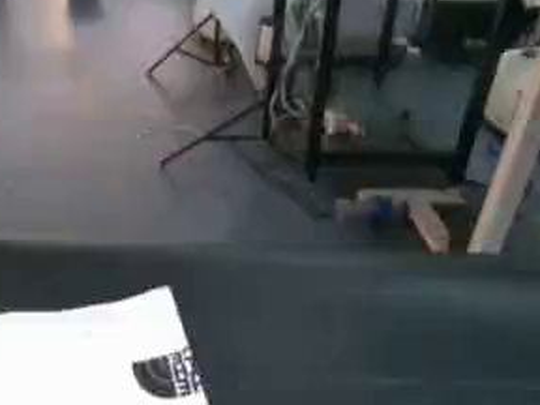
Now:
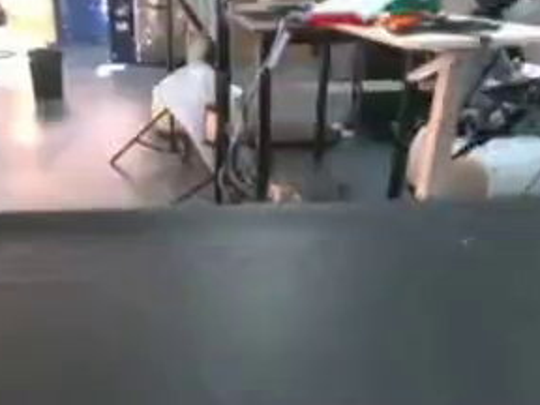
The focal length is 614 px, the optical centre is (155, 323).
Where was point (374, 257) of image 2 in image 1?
out of view
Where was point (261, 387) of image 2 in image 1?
out of view
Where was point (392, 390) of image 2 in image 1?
out of view
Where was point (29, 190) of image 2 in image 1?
[56, 101]
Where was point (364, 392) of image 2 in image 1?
out of view
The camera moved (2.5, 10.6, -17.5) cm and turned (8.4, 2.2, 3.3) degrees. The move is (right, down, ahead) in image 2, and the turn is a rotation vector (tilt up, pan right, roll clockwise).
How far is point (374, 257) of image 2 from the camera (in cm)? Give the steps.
Match in image 1: out of view, so can't triangulate
Depth ≈ 42.1 cm
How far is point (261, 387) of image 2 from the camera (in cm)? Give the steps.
Match in image 1: out of view, so can't triangulate
Depth ≈ 30.2 cm
